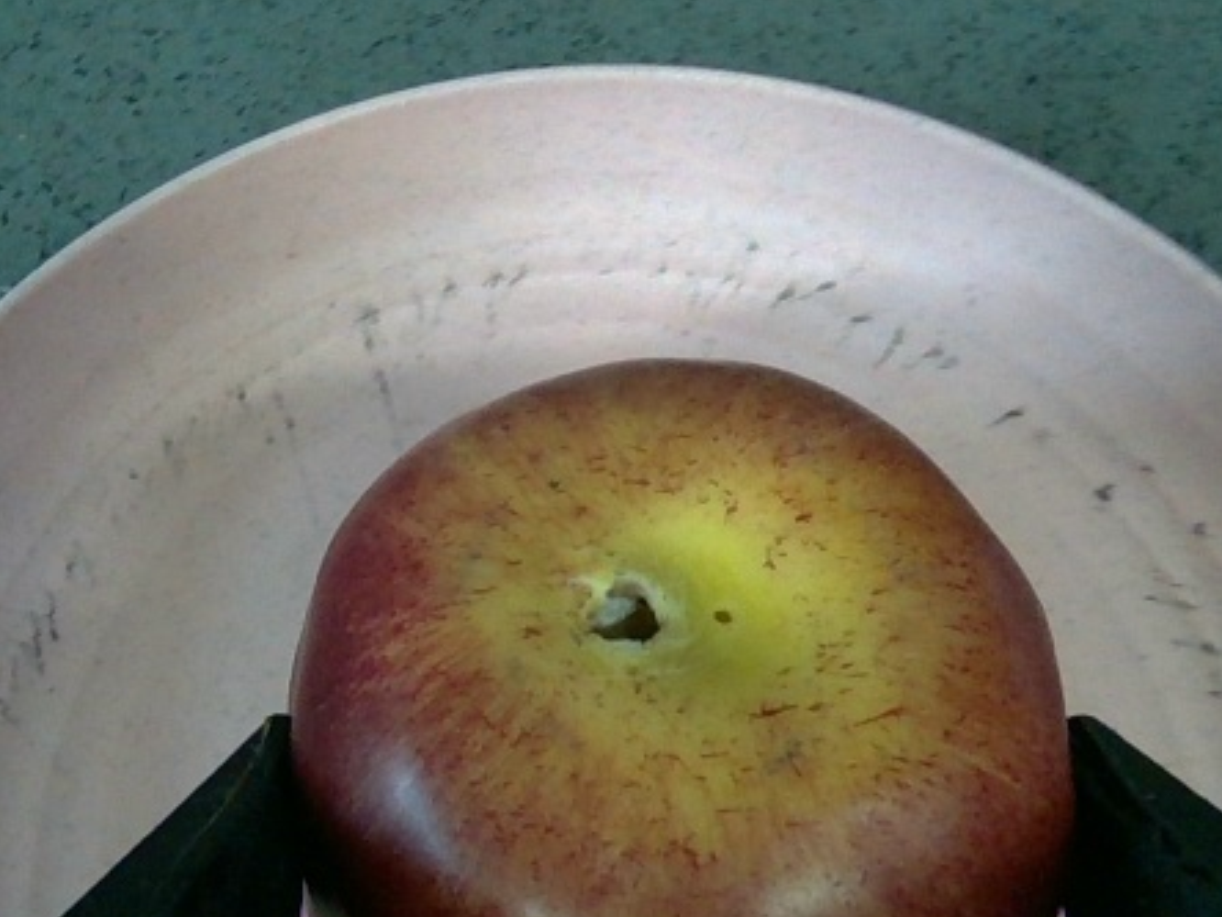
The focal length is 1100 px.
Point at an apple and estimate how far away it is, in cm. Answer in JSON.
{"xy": [683, 766], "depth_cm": 7.8}
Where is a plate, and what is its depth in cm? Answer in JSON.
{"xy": [28, 620], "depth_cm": 15.8}
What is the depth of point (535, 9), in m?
0.219
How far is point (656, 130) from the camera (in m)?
0.177
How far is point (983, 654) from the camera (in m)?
0.085
